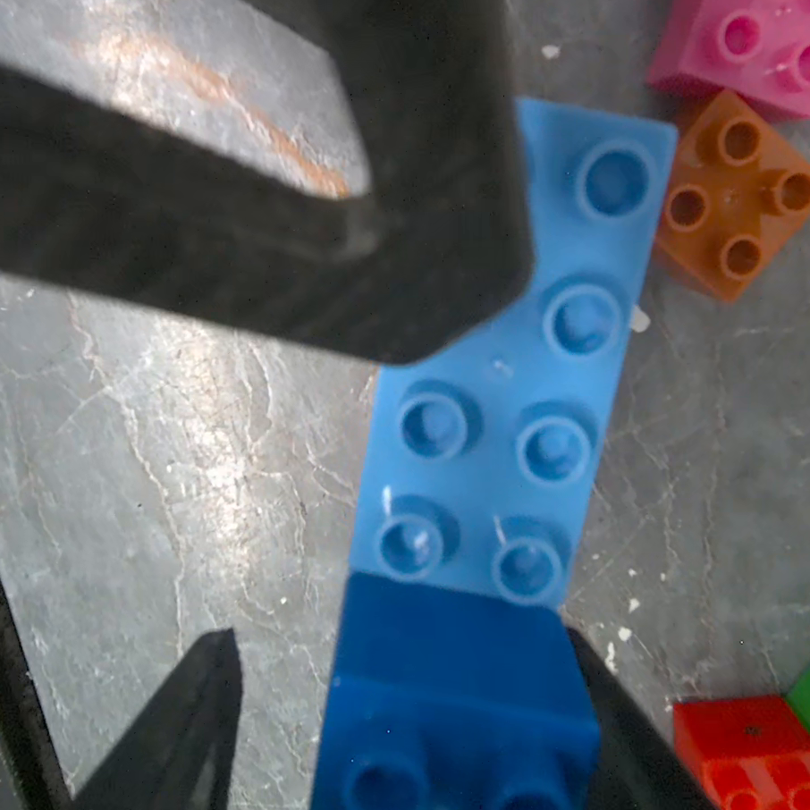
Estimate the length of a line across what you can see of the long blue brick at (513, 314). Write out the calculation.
Real size ≈ 6.2 cm
Edge pixels: (447, 586), (565, 106)
Apparent size = √((565 − 447)² + (586 − 106)²) = 494 px
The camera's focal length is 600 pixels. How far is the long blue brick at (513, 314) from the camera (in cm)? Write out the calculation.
Distance from the camera = focal length × real size ÷ apparent size = 600 × 6.2 ÷ 494 = 7.5 cm
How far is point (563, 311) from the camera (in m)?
0.077
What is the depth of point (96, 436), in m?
0.167
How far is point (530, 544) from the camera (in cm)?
8.0
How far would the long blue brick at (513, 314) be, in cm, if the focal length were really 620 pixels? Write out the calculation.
Distance from the camera = focal length × real size ÷ apparent size = 620 × 6.2 ÷ 494 = 7.8 cm
